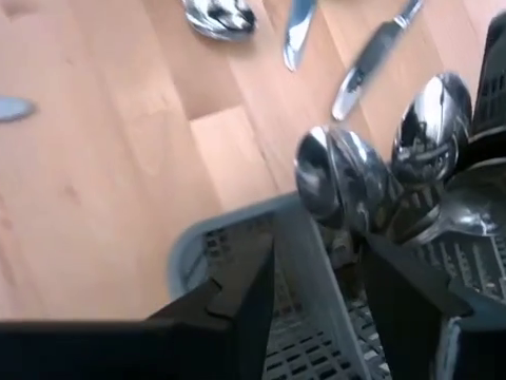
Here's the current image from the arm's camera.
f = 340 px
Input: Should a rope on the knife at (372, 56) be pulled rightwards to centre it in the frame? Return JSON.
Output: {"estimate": "no"}
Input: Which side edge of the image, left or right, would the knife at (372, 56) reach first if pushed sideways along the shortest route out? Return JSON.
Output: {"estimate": "right"}
